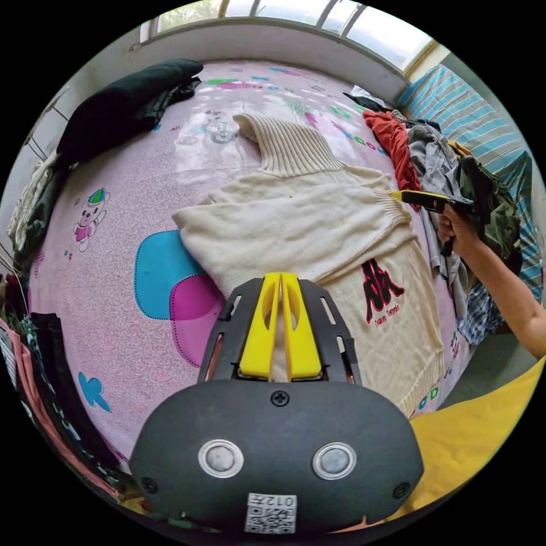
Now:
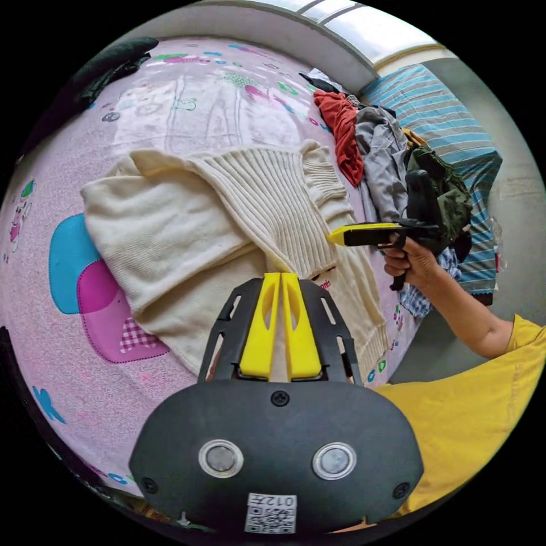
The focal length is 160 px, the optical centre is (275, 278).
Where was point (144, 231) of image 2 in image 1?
[247, 254]
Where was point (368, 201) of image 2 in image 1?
[429, 224]
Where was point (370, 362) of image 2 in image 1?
[425, 388]
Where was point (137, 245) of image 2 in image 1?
[241, 266]
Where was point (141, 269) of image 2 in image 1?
hidden
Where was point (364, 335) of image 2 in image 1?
[424, 360]
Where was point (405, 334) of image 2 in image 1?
[459, 362]
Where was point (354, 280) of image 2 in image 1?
[418, 305]
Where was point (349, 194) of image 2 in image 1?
[413, 219]
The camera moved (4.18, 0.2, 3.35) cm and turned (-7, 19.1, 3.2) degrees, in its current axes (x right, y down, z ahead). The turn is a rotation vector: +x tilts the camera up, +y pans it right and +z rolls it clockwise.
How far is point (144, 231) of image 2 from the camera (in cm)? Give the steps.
In image 1: (247, 254)
Lens distortion: too large to triangulate
Estimated depth ≈ 13.1 cm
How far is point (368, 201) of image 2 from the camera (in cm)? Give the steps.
In image 1: (429, 224)
Lens distortion: too large to triangulate
Estimated depth ≈ 39.1 cm
